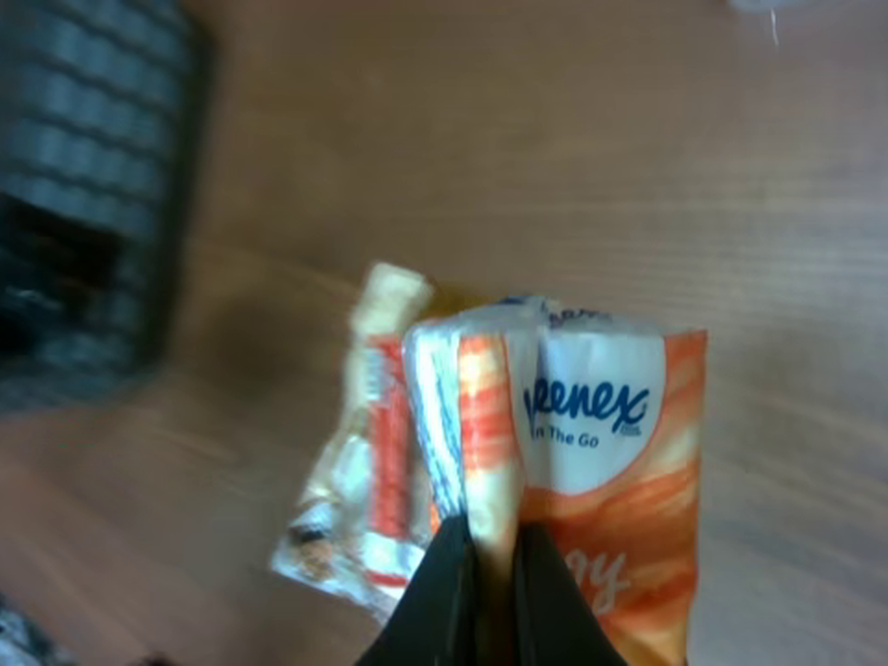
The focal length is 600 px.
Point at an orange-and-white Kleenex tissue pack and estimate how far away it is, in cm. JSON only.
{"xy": [559, 389], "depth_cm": 9.1}
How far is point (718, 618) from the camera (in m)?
0.316
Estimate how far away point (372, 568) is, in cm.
37.5
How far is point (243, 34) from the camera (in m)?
0.520
